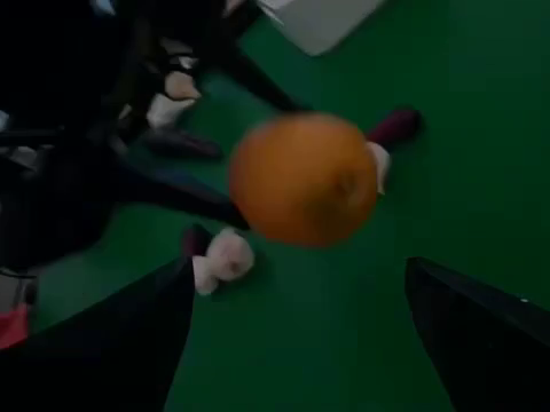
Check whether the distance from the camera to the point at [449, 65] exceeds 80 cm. no
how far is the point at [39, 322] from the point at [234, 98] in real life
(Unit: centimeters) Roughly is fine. 42 cm
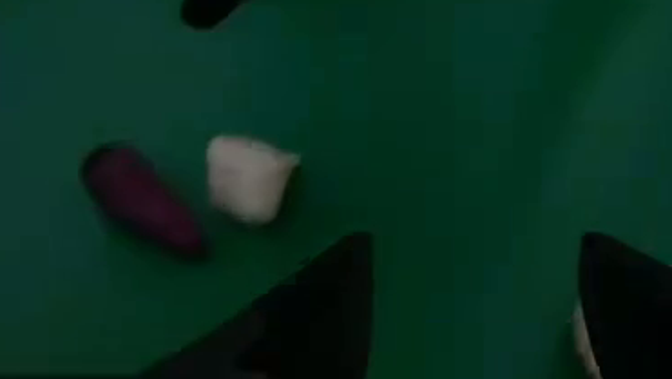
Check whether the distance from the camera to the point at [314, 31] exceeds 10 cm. yes
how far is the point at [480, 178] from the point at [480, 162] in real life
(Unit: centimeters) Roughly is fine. 1 cm
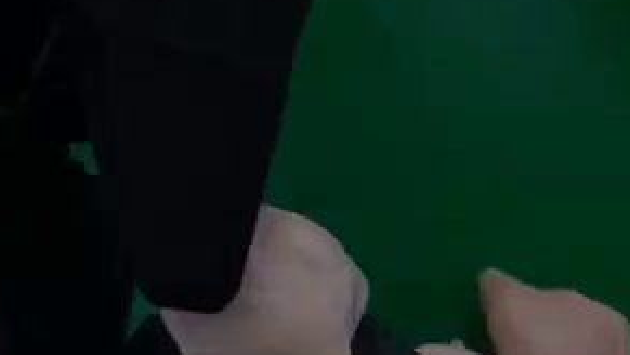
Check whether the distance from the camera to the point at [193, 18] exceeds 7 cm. yes
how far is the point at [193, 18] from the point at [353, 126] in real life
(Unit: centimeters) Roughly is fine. 26 cm
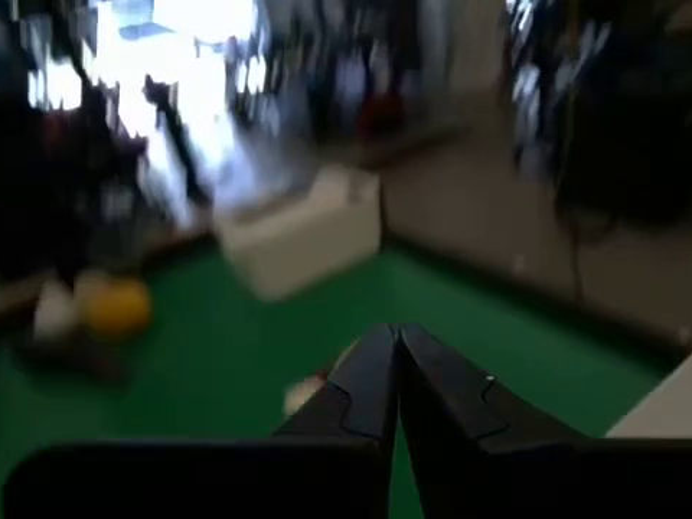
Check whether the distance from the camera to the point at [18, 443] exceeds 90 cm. no
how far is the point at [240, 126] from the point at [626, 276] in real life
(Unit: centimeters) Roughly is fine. 354 cm
